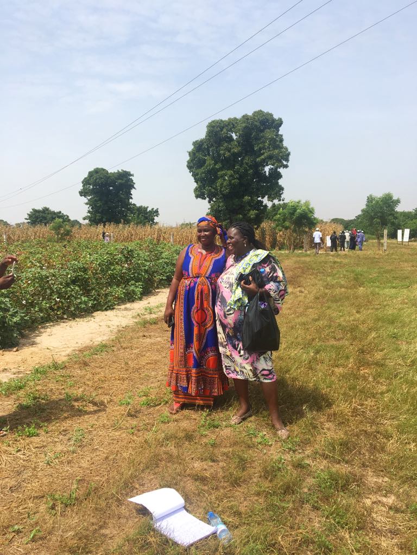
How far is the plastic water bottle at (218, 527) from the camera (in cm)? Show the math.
Edges: (208, 512), (229, 542)
Physical size ≈ 19.3 cm
Apparent size = √((229 - 208)² + (542 - 512)²) = 37 px
Focal length ≈ 410 px
Distance = focal length · physical size / apparent size = 410 · 19.3 / 37 = 213.9 cm
